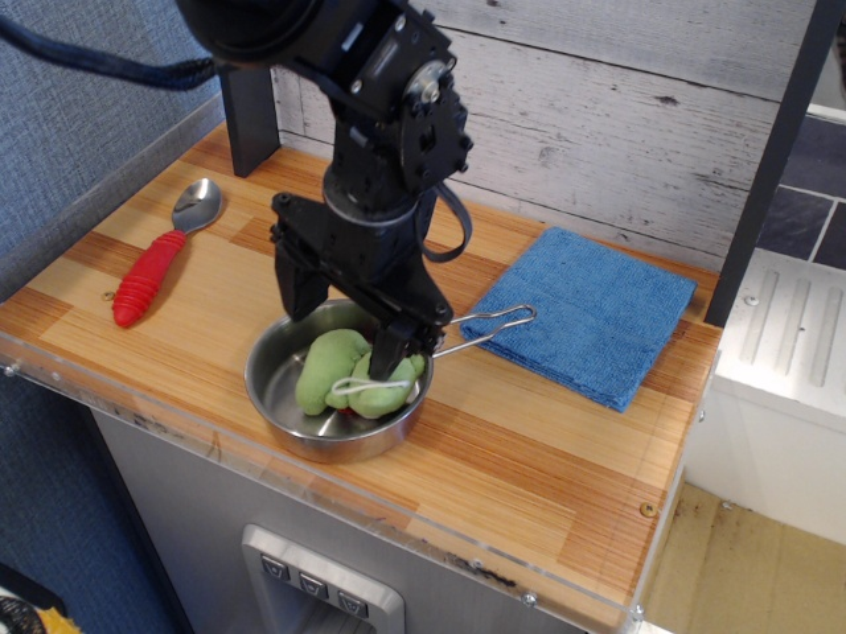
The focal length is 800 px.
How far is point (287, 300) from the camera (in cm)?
40.8
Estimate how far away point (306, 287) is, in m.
0.402
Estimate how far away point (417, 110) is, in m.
0.276
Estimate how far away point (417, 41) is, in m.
0.253
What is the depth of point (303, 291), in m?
0.402
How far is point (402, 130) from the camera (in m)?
0.278
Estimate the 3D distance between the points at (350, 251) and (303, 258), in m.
0.042
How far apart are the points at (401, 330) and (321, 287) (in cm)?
7.3
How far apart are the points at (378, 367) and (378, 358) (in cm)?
0.8
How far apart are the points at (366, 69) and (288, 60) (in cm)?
2.6
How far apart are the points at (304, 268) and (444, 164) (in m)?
0.102
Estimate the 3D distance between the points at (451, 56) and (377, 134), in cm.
4.3
